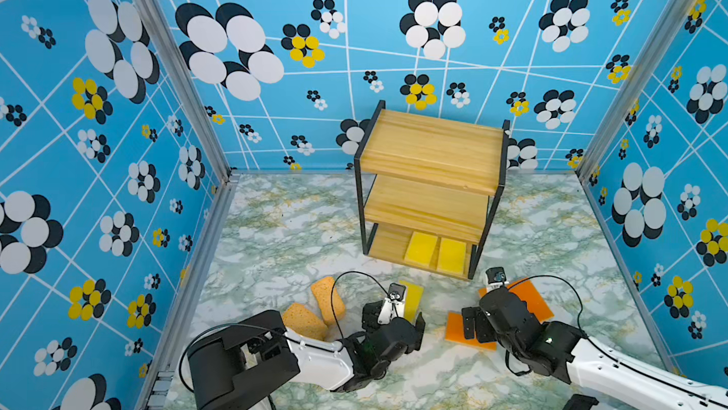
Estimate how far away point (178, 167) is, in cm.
101.4
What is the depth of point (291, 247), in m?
1.05
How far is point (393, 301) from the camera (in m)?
0.74
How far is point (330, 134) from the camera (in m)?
1.17
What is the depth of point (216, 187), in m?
1.25
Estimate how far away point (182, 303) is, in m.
1.00
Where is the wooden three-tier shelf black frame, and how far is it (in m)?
(416, 173), 0.755 m
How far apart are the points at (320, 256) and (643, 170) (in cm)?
89.5
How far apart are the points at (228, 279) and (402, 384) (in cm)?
51.9
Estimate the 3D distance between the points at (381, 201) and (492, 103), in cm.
45.3
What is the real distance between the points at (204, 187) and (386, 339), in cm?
80.7
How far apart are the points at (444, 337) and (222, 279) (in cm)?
58.9
